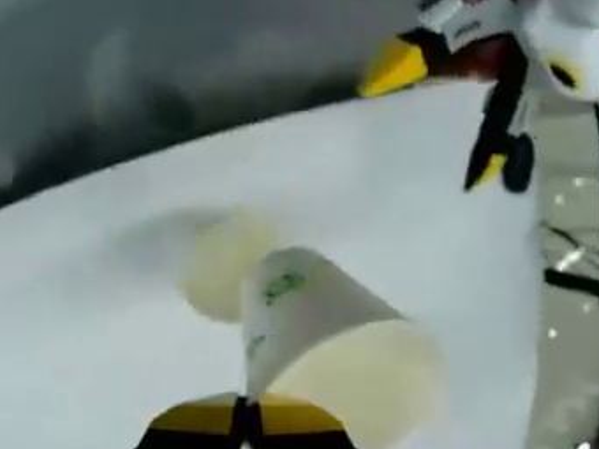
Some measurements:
Check whether the distance from the camera to point <20, 358> exceeds 400 mm.
no
need distance point <39, 222> to the held cup at <339, 338>
(in millimetres)
279 mm
which one closer to camera, point <51, 173> or the held cup at <339, 338>?
the held cup at <339, 338>
Point <249, 90> and point <414, 147>: which is further from the camera?
point <414, 147>
